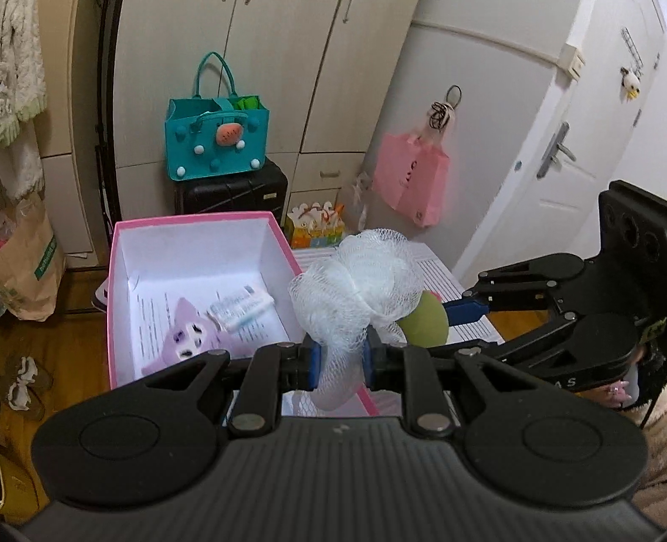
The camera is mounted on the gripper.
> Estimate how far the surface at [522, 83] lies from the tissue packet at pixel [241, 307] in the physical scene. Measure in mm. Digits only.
951
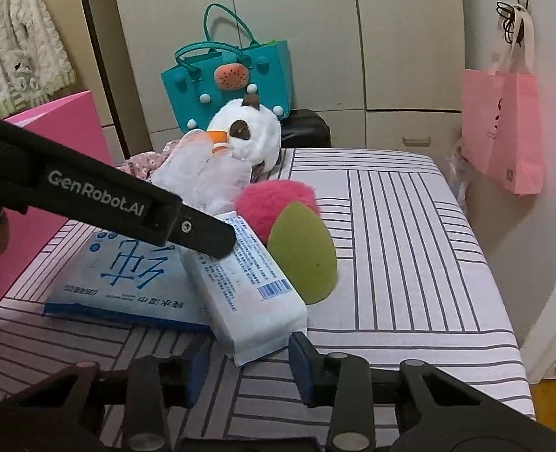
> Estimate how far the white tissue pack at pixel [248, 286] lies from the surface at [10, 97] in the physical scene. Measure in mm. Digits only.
1082
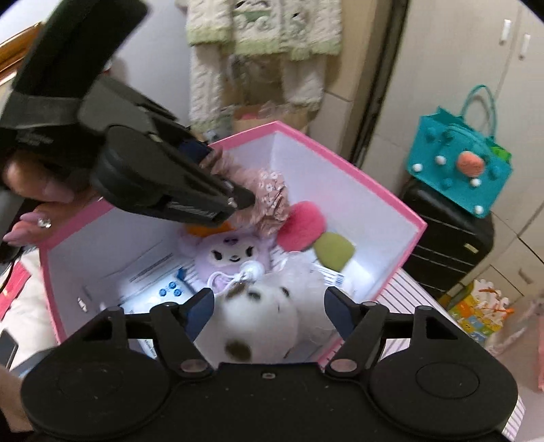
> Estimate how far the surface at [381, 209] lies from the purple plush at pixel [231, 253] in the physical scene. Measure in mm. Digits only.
157
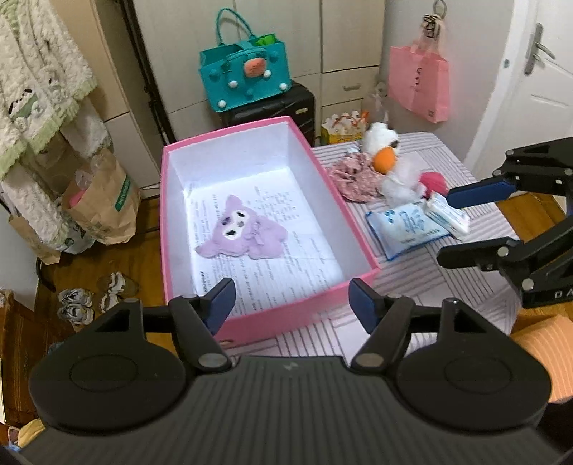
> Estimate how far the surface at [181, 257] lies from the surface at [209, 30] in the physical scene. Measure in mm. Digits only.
880
